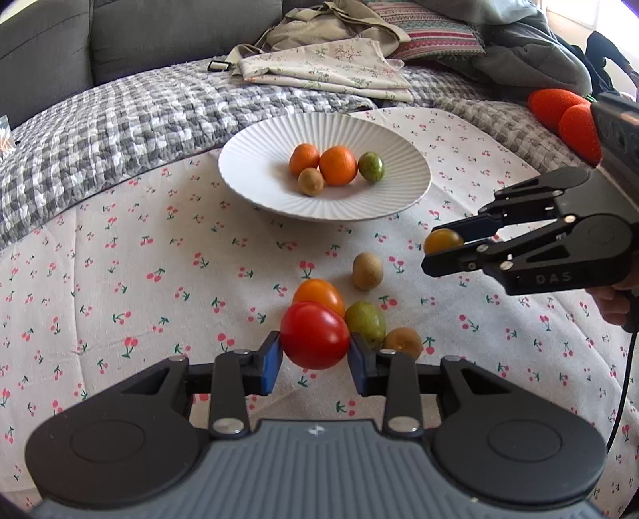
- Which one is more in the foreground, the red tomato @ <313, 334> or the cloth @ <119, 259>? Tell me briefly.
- The red tomato, by the look of it.
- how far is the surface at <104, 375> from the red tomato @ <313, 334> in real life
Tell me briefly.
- About 16.5 centimetres apart.
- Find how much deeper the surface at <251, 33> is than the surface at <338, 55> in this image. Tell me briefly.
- 11.6 centimetres behind.
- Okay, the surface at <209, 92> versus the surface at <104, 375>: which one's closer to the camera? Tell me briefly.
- The surface at <104, 375>, it seems.
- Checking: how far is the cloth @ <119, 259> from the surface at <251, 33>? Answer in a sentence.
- I'd say 75.2 centimetres.
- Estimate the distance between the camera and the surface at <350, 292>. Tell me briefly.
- 22.6 centimetres.
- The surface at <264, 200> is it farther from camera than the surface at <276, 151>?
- nope
